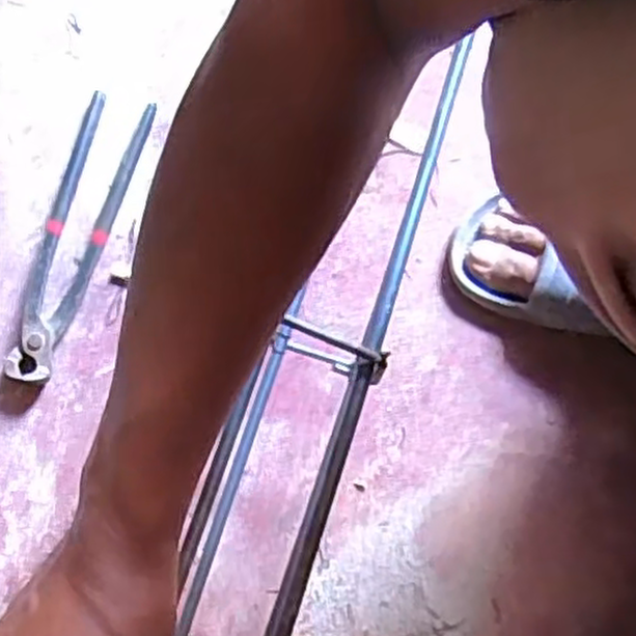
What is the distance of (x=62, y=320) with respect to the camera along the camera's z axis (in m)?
0.542

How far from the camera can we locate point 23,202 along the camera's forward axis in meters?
0.559

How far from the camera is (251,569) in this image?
0.547m

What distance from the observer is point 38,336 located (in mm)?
527

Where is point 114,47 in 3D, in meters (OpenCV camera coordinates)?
(-0.163, -0.214, 0.592)

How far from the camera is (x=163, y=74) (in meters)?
0.596

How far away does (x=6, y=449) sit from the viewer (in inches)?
20.93

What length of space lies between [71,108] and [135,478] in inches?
14.19

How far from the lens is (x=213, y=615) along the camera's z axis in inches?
21.37

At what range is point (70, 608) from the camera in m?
0.308

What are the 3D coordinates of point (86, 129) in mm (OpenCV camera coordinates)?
(-174, -140, 553)

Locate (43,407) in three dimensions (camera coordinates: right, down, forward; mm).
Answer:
(-200, 64, 539)

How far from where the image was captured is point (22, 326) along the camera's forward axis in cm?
52.4
